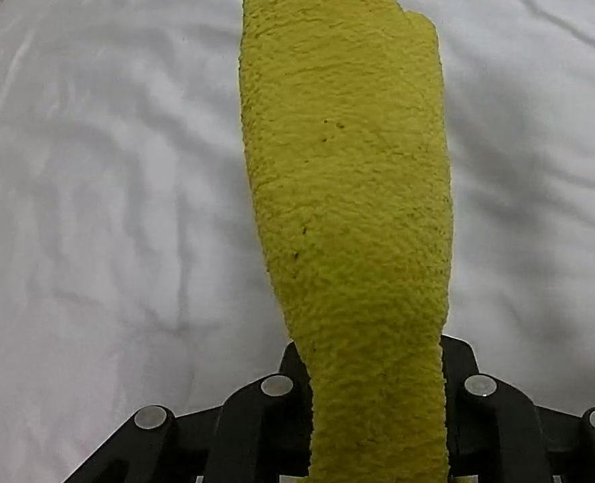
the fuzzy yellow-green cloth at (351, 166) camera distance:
8.0 centimeters
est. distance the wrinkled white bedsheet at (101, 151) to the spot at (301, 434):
23.8 centimeters
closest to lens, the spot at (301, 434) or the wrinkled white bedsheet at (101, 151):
the spot at (301, 434)
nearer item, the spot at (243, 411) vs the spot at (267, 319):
the spot at (243, 411)
